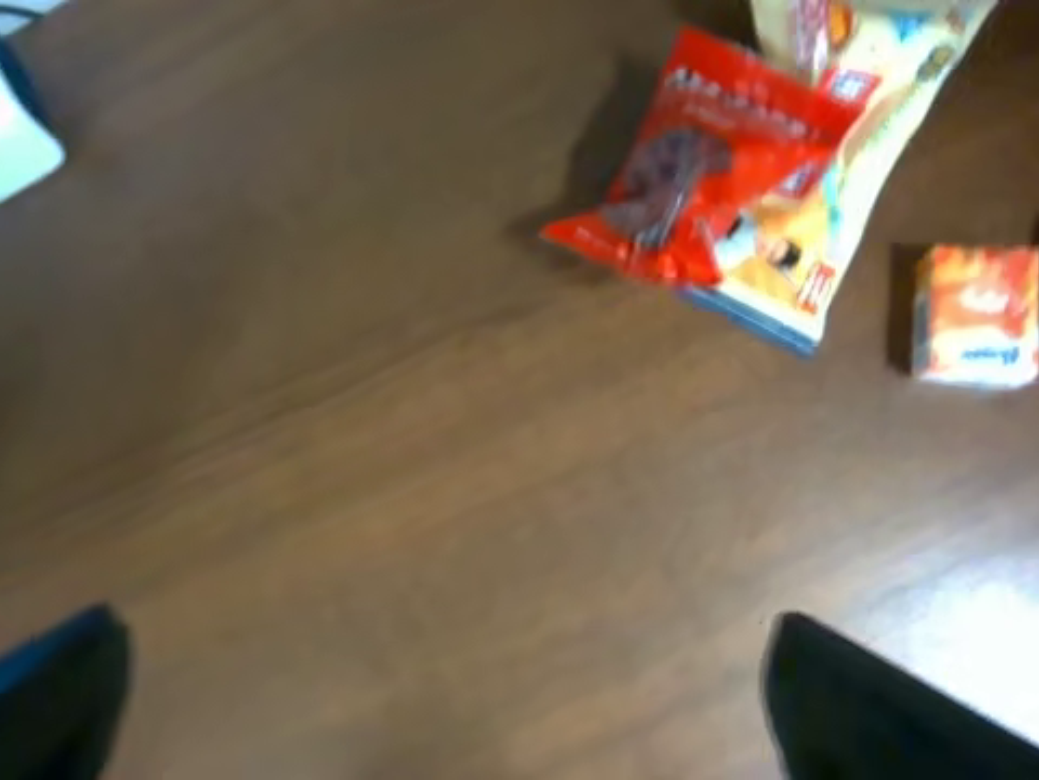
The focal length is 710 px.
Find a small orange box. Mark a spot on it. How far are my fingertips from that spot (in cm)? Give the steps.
Where the fingertips would meet: pixel (442, 646), depth: about 9.5 cm
Small orange box: pixel (975, 315), depth: about 38.1 cm
Forward = object depth - fingertip depth = 38.1 - 9.5 = 28.6 cm
Right of the fingertips: about 29.1 cm
Down from the fingertips: about -7.5 cm
Straight-line distance = sqrt(forward^2 + right^2 + down^2) = sqrt(28.6^2 + 29.1^2 + (-7.5)^2) = 41.5 cm
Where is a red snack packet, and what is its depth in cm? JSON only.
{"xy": [708, 185], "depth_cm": 37.7}
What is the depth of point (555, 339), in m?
0.449
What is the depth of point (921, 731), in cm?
6.5
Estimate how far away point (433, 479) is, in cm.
44.7
